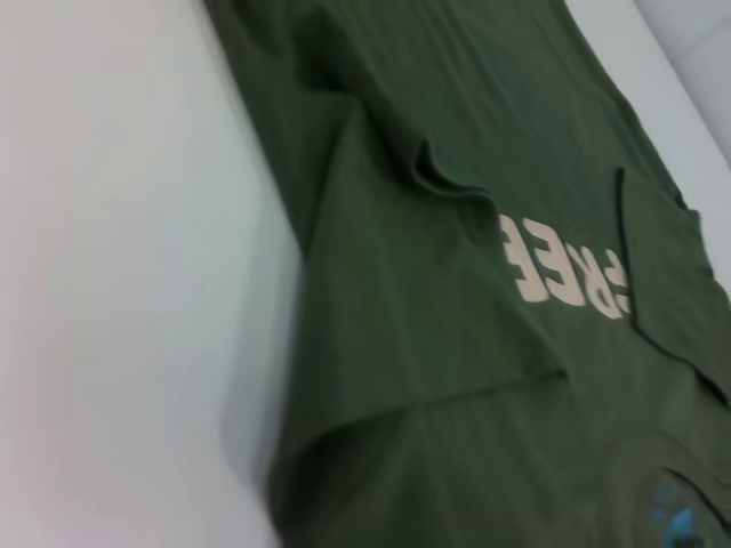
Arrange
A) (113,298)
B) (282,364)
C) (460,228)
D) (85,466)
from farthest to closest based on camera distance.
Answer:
(460,228) → (282,364) → (113,298) → (85,466)

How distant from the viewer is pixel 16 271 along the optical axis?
0.582 ft

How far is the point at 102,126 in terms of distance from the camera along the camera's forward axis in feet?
0.723

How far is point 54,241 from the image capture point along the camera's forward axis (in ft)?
0.620

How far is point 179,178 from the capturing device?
0.232 metres

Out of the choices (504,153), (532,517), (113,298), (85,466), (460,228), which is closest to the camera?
(85,466)

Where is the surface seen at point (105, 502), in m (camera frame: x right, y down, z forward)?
(-0.059, 0.053, 0.164)

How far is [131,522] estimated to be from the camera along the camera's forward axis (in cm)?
16.6

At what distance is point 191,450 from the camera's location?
186 millimetres

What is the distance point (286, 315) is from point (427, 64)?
0.752 ft

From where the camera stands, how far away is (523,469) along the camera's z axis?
270mm

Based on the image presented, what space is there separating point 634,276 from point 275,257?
290 millimetres

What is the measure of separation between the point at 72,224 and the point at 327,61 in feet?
0.462

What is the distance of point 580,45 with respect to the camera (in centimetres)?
64.9

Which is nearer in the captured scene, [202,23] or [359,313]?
[359,313]

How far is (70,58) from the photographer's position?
225 millimetres

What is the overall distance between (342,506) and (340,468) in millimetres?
11

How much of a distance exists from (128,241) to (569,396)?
21.2cm

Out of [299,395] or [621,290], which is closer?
[299,395]

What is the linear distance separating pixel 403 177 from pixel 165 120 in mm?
101

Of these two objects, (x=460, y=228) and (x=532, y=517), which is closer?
(x=532, y=517)

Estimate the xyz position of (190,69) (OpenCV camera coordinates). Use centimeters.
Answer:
(-6.3, -7.9, 26.3)

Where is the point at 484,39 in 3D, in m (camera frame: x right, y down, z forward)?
(0.089, -0.168, 0.490)
